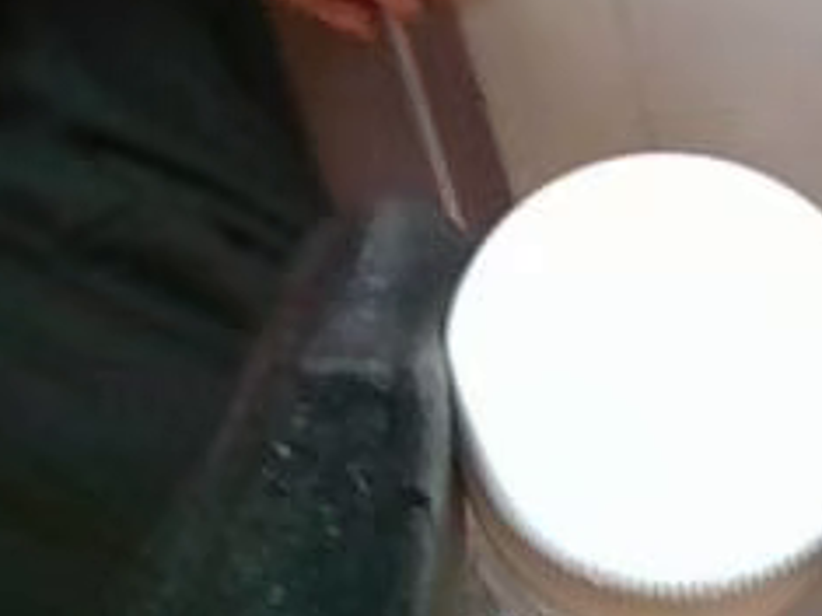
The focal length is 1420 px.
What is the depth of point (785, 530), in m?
0.08
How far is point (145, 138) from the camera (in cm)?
35.5
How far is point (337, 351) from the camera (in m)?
0.08
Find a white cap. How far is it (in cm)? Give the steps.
Pixel: (669, 337)
Opposite edges: (640, 155), (714, 597)
Apparent span = sqrt((714 - 640)^2 + (597 - 155)^2) = 448 px
Real span ≈ 2.7 cm
Distance = focal length * real span / apparent span = 1420 * 2.7 / 448 = 8.6 cm
